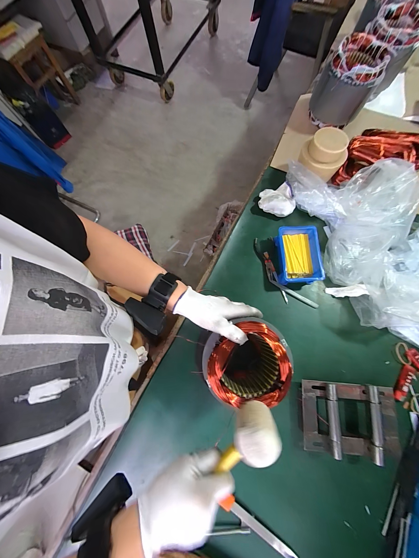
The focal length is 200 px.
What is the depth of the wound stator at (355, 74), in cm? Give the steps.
Edges: (375, 38), (316, 126)
Physical size ≈ 32.4 cm
Size in the image = √((375 − 316)² + (126 − 38)²) = 106 px
Depth = focal length × physical size / size in the image = 200 × 32.4 / 106 = 61.1 cm
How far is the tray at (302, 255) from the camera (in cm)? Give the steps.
Edges: (299, 226), (299, 283)
Physical size ≈ 14.9 cm
Size in the image = 283 − 226 = 57 px
Depth = focal length × physical size / size in the image = 200 × 14.9 / 57 = 52.3 cm
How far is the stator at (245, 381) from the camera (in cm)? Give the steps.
Edges: (201, 363), (292, 363)
Physical size ≈ 18.1 cm
Size in the image = 292 − 201 = 91 px
Depth = focal length × physical size / size in the image = 200 × 18.1 / 91 = 39.8 cm
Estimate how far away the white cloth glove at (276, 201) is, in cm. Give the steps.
Edges: (258, 206), (291, 193)
Physical size ≈ 10.4 cm
Size in the image = √((291 − 258)² + (206 − 193)²) = 35 px
Depth = focal length × physical size / size in the image = 200 × 10.4 / 35 = 59.4 cm
